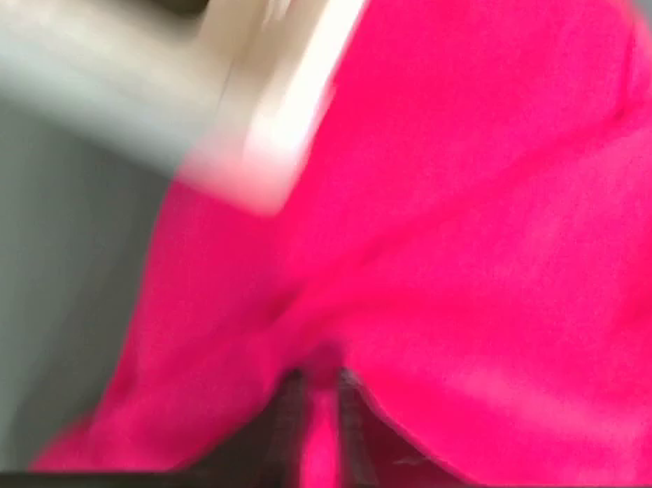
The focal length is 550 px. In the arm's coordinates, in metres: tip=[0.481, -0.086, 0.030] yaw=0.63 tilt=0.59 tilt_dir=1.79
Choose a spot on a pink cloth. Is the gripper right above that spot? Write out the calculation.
Pink cloth: pixel (514, 230)
Spot straight below the gripper: (318, 381)
Offset right in the picture ≈ 0.049 m
Offset up in the picture ≈ 0.041 m
Picture right, in the arm's axes = (cos(yaw), sin(yaw)) = (cos(0.63), sin(0.63)) = (0.808, 0.589)
Picture up, in the arm's axes = (-sin(yaw), cos(yaw)) = (-0.589, 0.808)
Move = offset right × picture right + offset up × picture up = 0.049 × (0.808, 0.589) + 0.041 × (-0.589, 0.808) = (0.015, 0.062) m
Goal = tip + move = (0.481, -0.086) + (0.015, 0.062) = (0.496, -0.024) m
Distance to move = √(0.015² + 0.062²) = 0.064 m
Lined up (within 0.02 m)? 0.064 ≥ 0.02, so no
